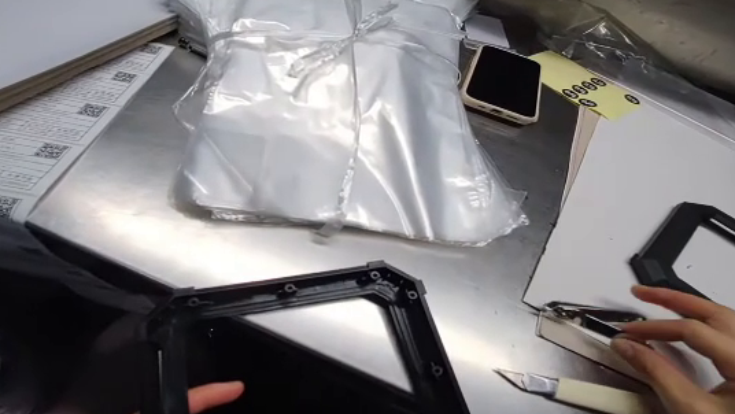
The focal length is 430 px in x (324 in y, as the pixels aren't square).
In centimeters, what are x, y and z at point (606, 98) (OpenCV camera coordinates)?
(25.9, -16.0, 48.0)

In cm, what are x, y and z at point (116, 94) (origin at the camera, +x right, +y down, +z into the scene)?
(-18.1, -10.7, 28.8)

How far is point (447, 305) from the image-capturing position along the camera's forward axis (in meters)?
0.269

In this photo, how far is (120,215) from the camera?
9.27 inches

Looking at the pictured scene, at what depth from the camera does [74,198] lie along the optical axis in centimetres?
23.3

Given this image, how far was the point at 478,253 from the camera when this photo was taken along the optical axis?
0.300 meters

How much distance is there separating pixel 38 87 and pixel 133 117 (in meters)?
0.060

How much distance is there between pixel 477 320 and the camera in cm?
26.8

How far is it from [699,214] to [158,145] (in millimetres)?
410

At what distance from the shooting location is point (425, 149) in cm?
31.6

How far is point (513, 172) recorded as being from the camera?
0.356 meters

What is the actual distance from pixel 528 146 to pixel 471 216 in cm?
14.3

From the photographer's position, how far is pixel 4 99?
0.232m

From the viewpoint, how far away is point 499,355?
0.844ft

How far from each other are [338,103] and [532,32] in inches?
15.37

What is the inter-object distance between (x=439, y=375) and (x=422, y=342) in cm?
2.0

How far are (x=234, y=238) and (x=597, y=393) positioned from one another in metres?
0.219

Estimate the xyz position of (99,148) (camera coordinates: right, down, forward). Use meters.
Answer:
(-0.171, -0.049, 0.257)
